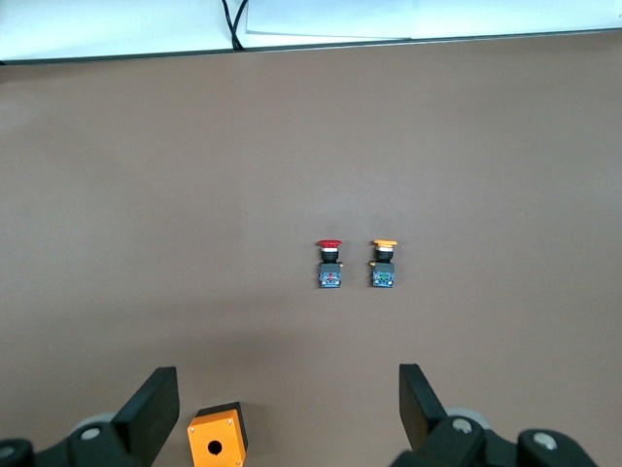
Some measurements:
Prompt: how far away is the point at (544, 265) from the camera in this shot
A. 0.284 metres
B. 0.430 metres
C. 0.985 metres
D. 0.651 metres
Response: D

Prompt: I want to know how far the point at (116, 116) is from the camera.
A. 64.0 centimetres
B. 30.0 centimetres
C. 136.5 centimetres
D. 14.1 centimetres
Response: A

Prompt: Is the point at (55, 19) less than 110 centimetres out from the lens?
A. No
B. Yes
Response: B

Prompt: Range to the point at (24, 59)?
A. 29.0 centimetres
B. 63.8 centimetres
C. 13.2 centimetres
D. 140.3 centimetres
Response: B

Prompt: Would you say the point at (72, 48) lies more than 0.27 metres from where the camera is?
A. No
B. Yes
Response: B

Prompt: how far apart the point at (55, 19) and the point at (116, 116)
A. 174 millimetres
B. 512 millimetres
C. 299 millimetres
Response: A

